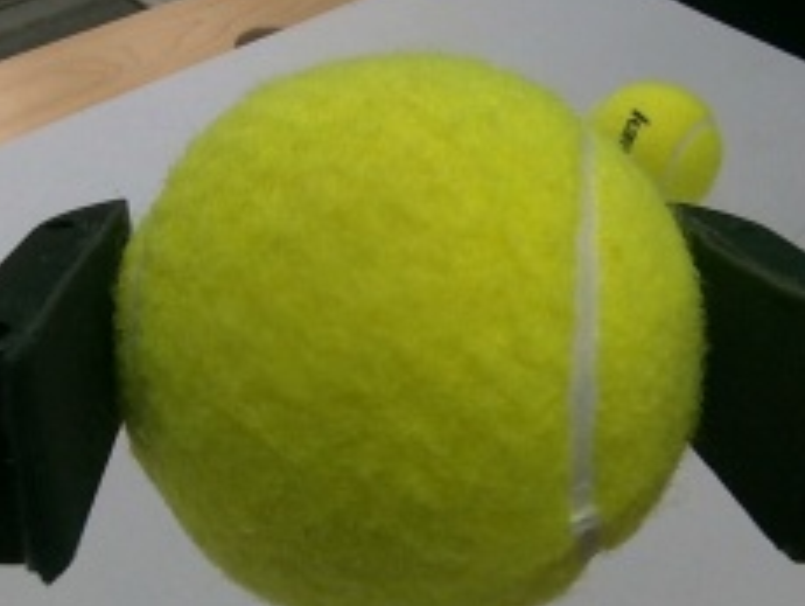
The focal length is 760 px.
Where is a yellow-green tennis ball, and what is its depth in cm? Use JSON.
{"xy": [656, 117], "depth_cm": 32.7}
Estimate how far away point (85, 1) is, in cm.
180.3
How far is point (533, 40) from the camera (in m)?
0.489
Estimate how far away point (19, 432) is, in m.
0.076
